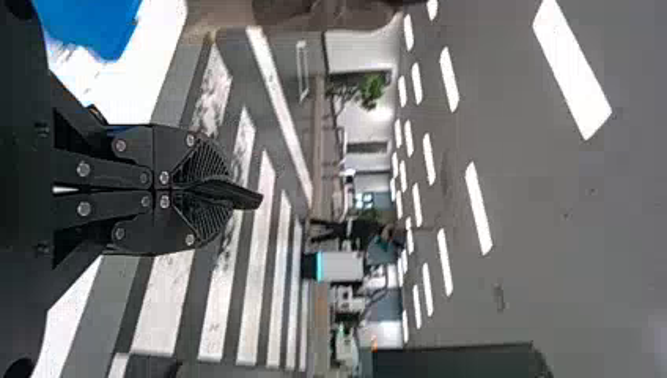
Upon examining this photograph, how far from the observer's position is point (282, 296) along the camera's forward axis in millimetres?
4557

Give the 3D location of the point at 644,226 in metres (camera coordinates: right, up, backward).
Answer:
(1.696, -0.214, -1.882)

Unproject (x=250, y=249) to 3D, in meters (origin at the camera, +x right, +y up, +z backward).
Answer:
(-0.882, -0.624, -3.427)

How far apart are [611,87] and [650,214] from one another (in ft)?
2.682

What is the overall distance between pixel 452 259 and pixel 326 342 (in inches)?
121.33

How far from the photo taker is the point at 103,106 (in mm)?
551

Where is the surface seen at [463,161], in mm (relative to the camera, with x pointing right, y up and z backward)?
(1969, 411, -5399)

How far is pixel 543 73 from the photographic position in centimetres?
291.9

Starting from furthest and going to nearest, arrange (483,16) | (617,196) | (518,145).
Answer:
1. (483,16)
2. (518,145)
3. (617,196)

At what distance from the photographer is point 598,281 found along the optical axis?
228.3cm

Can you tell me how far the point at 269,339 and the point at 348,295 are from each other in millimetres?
5779

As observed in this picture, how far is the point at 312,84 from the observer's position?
8.165 m

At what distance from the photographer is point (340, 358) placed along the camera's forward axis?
340.05 inches

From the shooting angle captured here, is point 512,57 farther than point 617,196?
Yes

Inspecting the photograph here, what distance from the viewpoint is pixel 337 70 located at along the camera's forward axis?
10372mm

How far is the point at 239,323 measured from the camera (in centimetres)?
305.0

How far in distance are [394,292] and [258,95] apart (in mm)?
10106

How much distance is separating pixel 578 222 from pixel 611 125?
2.495 ft

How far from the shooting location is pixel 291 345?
196.24 inches

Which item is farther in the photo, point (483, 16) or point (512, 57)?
point (483, 16)

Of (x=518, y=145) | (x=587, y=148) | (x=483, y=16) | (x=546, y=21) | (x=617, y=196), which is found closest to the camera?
(x=617, y=196)

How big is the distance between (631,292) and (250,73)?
3.680 metres

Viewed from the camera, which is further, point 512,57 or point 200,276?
point 512,57
